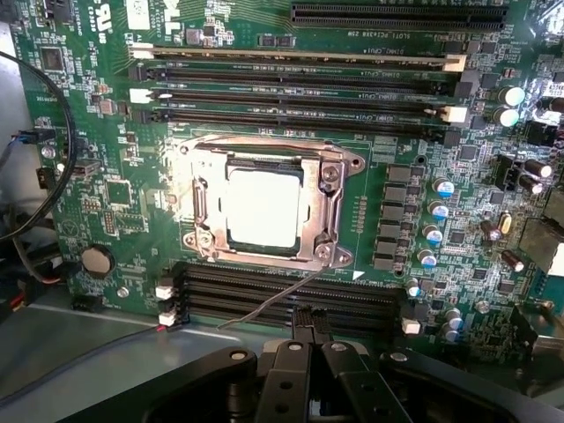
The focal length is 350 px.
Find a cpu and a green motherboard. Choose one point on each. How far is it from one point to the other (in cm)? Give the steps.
Cpu: at (262, 207), depth ≈ 19.2 cm
Green motherboard: at (115, 190), depth ≈ 21.2 cm
Difference across the image ≈ 9.2 cm
Depth difference = 21.2 - 19.2 = 2.0 cm
Total distance = √(difference across the image² + depth difference²) = √(9.2² + 2.0²) = 9.4 cm
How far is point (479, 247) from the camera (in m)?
0.188
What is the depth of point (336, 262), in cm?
20.4
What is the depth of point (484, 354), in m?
0.213
